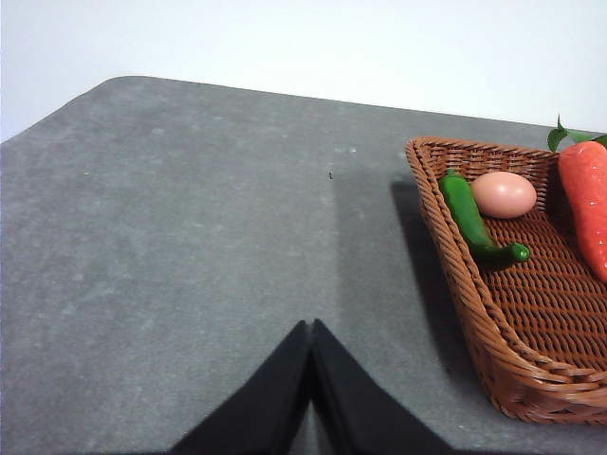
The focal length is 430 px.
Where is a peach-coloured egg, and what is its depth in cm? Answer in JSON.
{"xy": [503, 194], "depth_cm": 39.0}
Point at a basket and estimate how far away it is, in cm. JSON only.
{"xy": [503, 352], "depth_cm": 20.3}
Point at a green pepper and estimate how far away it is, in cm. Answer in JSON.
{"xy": [471, 216], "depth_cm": 35.5}
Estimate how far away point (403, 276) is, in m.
0.341
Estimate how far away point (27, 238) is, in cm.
32.7
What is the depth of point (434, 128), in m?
0.654
